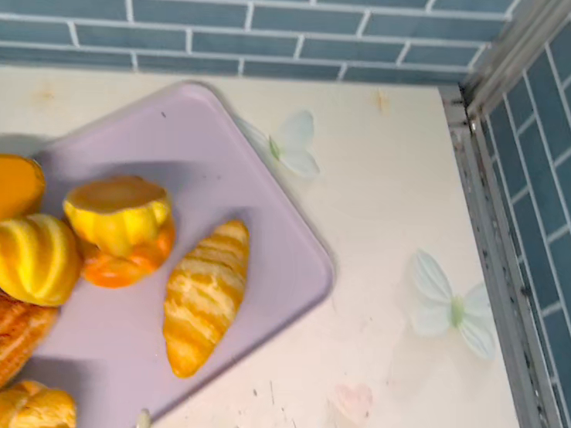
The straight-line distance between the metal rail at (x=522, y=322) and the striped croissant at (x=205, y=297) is thirty-four centimetres.
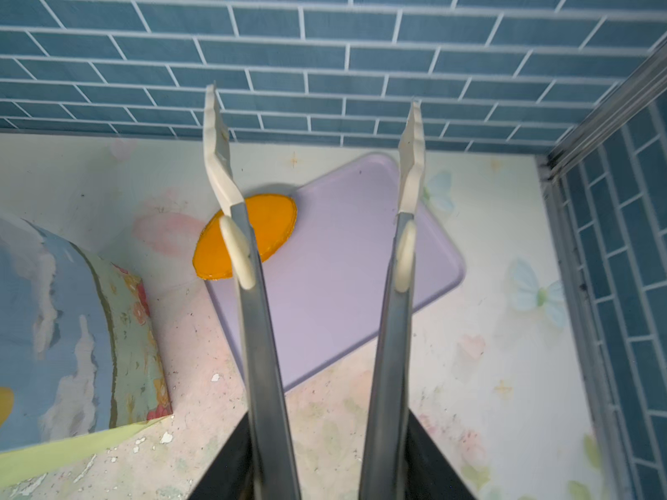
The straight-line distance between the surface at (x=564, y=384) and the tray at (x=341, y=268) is thirty-six centimetres.
